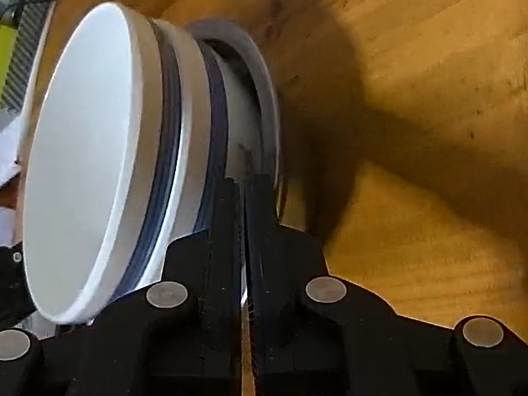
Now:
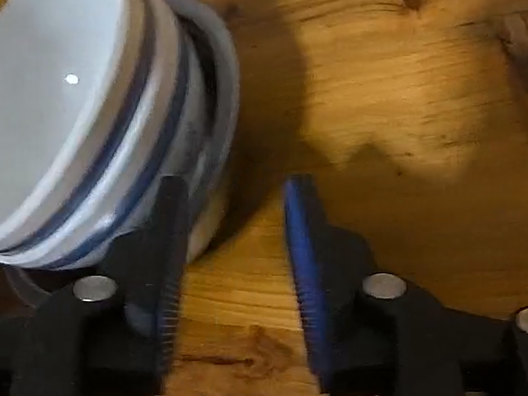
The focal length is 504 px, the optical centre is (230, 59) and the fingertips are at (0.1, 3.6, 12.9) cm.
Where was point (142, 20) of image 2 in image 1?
[161, 63]
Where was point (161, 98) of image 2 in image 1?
[199, 130]
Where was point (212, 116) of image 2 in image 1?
[260, 129]
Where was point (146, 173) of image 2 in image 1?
[206, 201]
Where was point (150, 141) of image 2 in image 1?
[199, 174]
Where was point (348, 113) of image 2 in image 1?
[409, 81]
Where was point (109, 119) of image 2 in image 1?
[149, 167]
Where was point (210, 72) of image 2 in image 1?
[250, 85]
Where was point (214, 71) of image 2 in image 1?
[253, 84]
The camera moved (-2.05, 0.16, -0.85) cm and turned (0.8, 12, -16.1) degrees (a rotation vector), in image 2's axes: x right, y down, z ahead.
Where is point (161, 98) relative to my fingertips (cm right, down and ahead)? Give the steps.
Same point in image 1: (199, 130)
Lens distortion: small
Without the rotation = (199, 130) rotated by (-0.8, -12, 16.1) degrees = (71, 113)
Shift in x = 71 − 161 = -90 px
Pixels from centre = 71 − 230 = -159 px
Depth = (focal length × move right − pixels from centre × move ahead) ÷ shift = (504 × (-2.05) − (-159) × (-0.85)) ÷ (-90) = (-1033.2 − 135.15) ÷ (-90) = -1168.35 ÷ (-90) = 13.0 cm
Right of the camera = (x − centre x) × depth ÷ focal length = (161 − 230) × 13.0 ÷ 504 = -1.8 cm
Down from the camera = (y − centre y) × depth ÷ focal length = (98 − 59) × 13.0 ÷ 504 = 1.0 cm
Offset = (right, down, depth) − fingertips = (-1.8, 1.0, 13.0) − (0.1, 3.6, 12.9) = (-1.9, -2.6, 0.1) cm
Between the fingers? no
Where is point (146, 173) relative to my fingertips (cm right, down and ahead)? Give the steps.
Same point in image 1: (206, 201)
Lens distortion: small
Without the rotation = (206, 201) rotated by (-0.8, -12, 16.1) degrees = (57, 187)
Shift in x = 57 − 146 = -89 px
Pixels from centre = 57 − 230 = -173 px
Depth = (focal length × move right − pixels from centre × move ahead) ÷ shift = (504 × (-2.05) − (-173) × (-0.85)) ÷ (-89) = (-1033.2 − 147.05) ÷ (-89) = -1180.25 ÷ (-89) = 13.3 cm
Right of the camera = (x − centre x) × depth ÷ focal length = (146 − 230) × 13.3 ÷ 504 = -2.2 cm
Down from the camera = (y − centre y) × depth ÷ focal length = (173 − 59) × 13.3 ÷ 504 = 3.0 cm
Offset = (right, down, depth) − fingertips = (-2.2, 3.0, 13.3) − (0.1, 3.6, 12.9) = (-2.3, -0.6, 0.4) cm
Between the fingers? maybe
